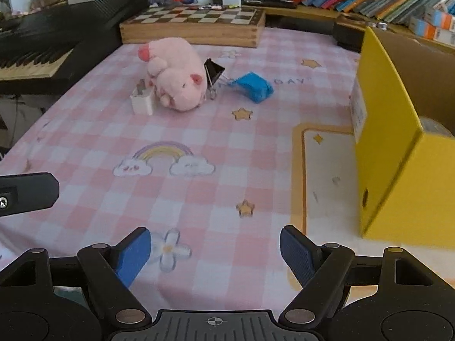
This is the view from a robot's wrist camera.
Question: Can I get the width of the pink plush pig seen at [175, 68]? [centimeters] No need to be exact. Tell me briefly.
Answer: Roughly 7 centimeters.

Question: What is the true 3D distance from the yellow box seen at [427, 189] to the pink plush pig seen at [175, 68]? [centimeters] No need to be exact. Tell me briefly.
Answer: About 29 centimeters, straight-line.

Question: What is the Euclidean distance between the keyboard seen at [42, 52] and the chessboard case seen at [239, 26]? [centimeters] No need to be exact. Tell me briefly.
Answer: Around 44 centimeters, point to point.

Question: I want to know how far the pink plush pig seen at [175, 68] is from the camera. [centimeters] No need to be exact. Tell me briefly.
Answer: 33 centimeters or so.

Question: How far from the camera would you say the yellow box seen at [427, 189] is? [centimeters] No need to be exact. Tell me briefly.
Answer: Approximately 16 centimeters.

